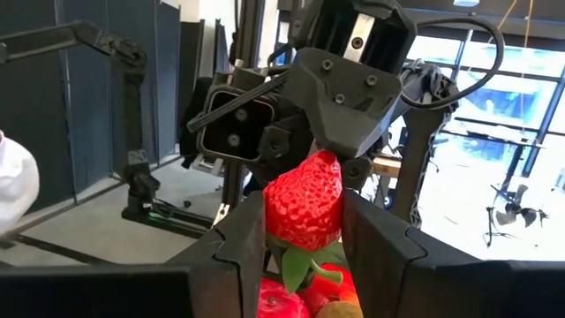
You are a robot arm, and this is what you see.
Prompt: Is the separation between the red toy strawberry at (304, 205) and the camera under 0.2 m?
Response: Yes.

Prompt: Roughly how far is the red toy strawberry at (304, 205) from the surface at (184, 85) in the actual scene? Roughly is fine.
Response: 3.7 m.

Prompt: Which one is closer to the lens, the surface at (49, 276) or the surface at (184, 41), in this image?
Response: The surface at (49, 276).

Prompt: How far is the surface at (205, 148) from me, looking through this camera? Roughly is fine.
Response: 0.2 m.

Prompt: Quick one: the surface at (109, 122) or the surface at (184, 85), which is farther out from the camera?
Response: The surface at (184, 85).

